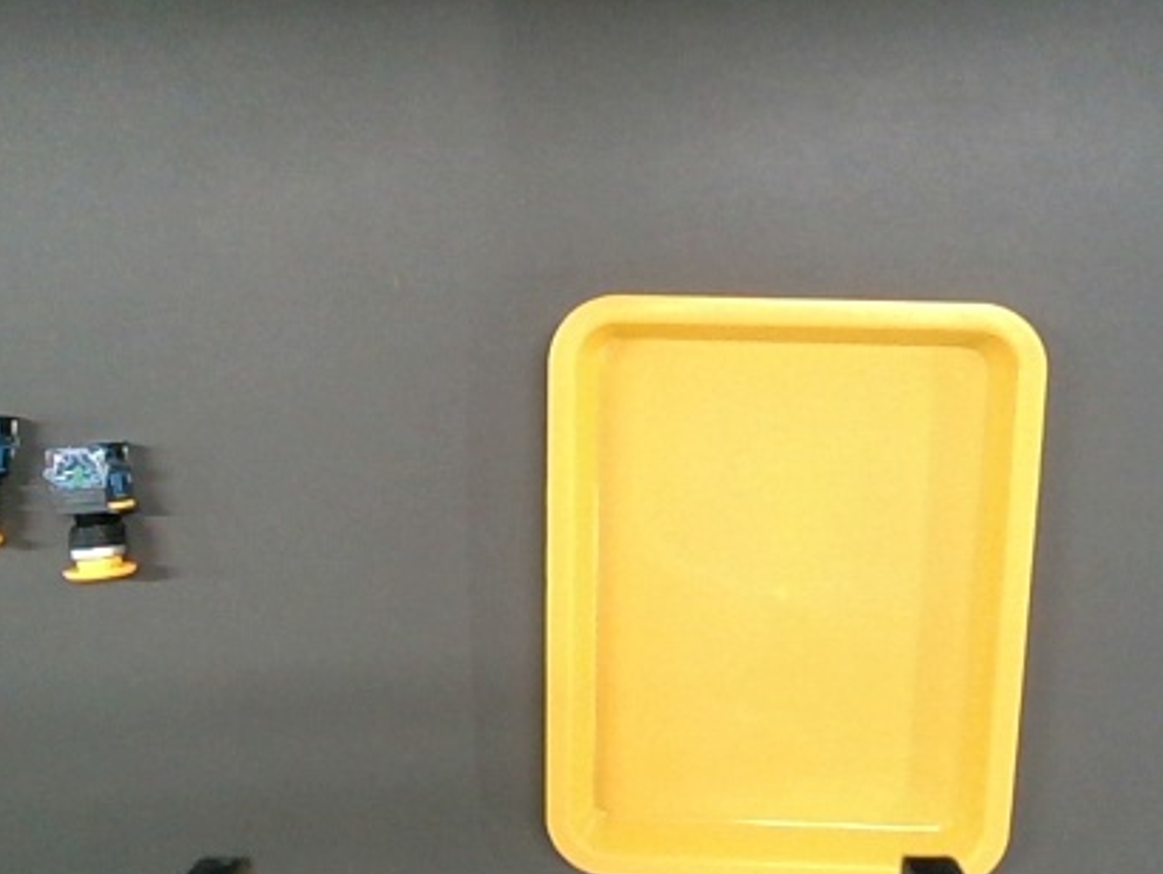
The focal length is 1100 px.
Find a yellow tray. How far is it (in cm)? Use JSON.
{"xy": [795, 483], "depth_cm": 62.2}
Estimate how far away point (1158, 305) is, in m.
0.596
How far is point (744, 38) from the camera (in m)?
0.587
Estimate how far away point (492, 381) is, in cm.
62.6
